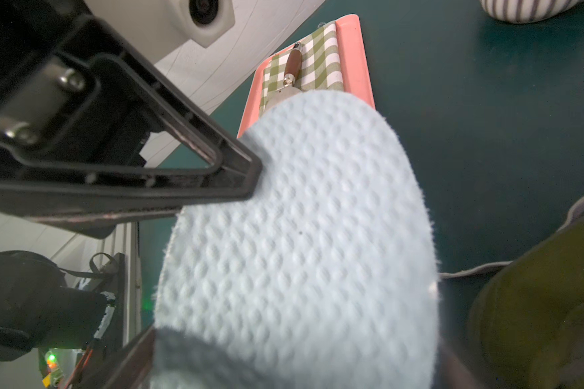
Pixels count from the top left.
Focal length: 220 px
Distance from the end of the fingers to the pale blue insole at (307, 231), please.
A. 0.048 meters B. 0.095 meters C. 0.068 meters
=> A.
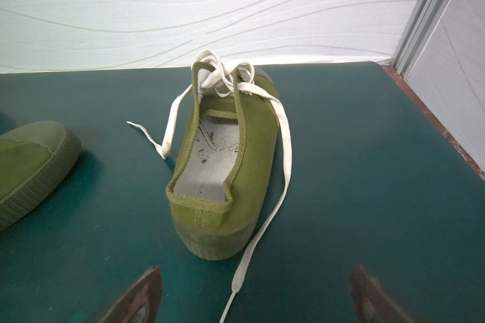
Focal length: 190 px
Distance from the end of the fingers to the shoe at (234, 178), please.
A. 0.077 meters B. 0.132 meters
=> A.
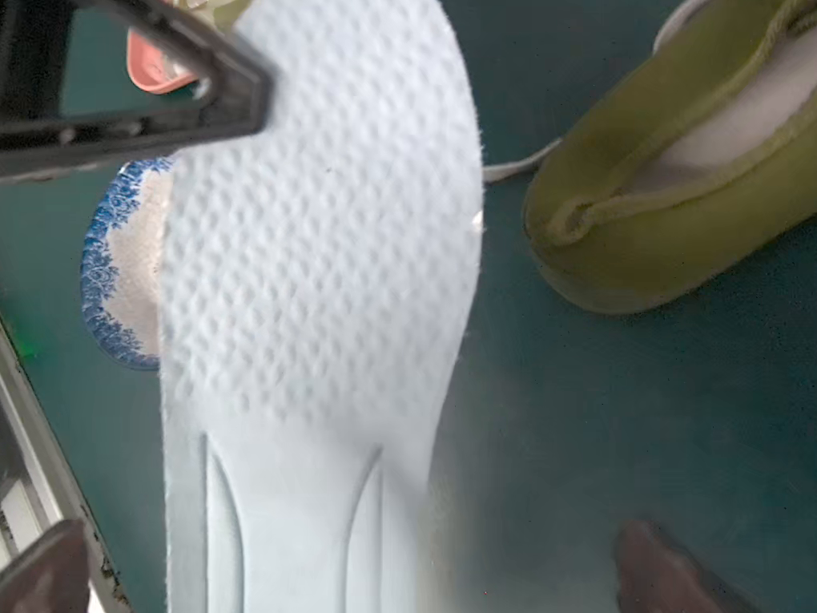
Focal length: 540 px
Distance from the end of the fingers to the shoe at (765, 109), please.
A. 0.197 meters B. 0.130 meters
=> A.
